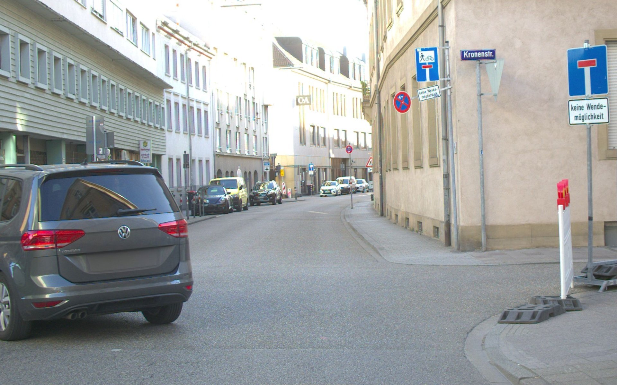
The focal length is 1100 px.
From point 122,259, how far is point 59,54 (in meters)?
23.3

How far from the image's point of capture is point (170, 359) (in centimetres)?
892

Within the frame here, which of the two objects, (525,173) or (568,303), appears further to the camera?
(525,173)

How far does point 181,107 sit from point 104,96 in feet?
69.0

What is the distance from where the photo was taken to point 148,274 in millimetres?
9754

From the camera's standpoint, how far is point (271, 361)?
880cm

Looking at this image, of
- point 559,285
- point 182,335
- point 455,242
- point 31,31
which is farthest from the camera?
point 31,31

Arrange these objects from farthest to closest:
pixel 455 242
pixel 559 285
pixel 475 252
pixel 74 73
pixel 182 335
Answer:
pixel 74 73 > pixel 455 242 > pixel 475 252 > pixel 559 285 > pixel 182 335

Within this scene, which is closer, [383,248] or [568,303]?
[568,303]

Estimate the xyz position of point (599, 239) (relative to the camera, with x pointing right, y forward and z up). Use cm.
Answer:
(542, 2033, -94)

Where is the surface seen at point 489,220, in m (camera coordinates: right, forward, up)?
(3.37, 20.34, -0.58)

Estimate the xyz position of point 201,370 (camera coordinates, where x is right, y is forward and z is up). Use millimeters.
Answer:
(-801, 8451, -1385)

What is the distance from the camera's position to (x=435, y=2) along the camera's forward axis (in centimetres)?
2435

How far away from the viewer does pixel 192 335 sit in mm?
10263

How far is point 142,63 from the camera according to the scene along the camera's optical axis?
1737 inches

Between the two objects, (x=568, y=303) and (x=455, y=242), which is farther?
(x=455, y=242)

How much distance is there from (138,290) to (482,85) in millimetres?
11950

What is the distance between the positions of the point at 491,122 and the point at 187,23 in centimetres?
4840

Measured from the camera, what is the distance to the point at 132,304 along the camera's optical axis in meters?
9.58

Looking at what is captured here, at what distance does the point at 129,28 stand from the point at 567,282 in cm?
3396

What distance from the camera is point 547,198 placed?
20.3 m

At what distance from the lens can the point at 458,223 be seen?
2152cm

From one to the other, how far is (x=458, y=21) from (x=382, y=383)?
14.2 meters
